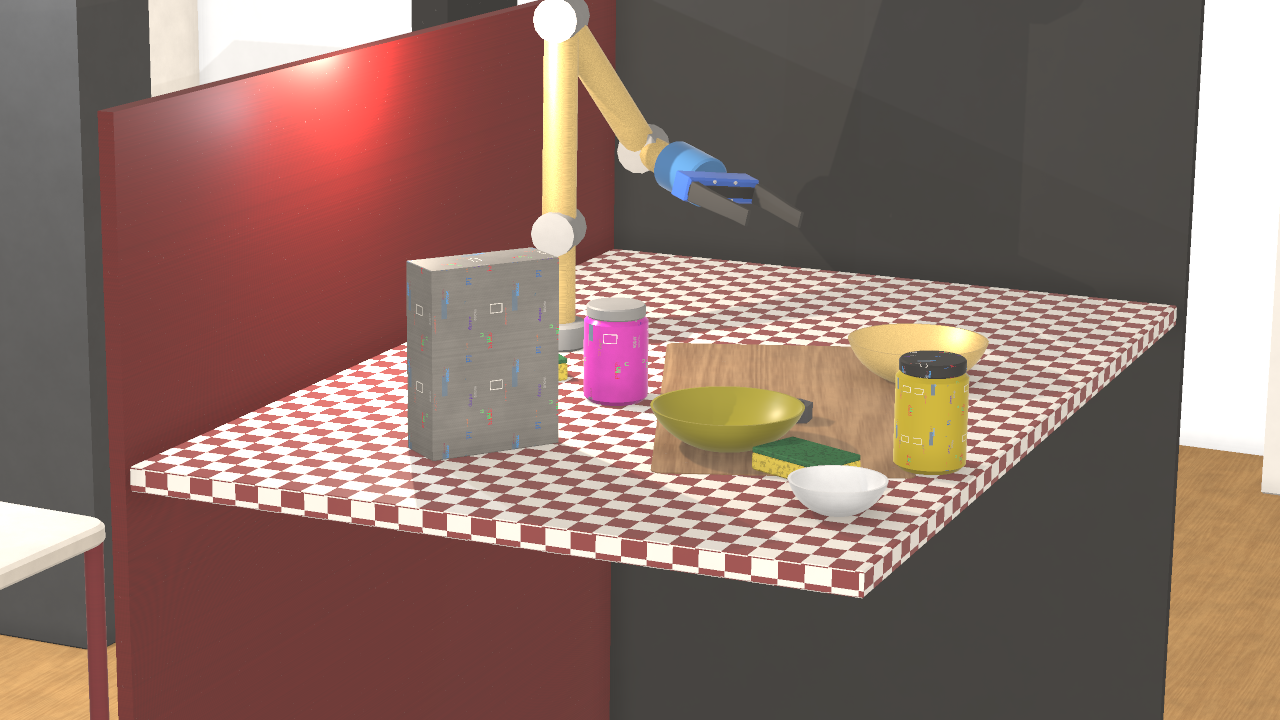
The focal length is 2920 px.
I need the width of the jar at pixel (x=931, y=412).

Approximately 0.3 ft.

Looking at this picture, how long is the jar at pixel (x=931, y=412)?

Approximately 0.4 ft.

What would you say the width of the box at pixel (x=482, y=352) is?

Approximately 0.6 ft.

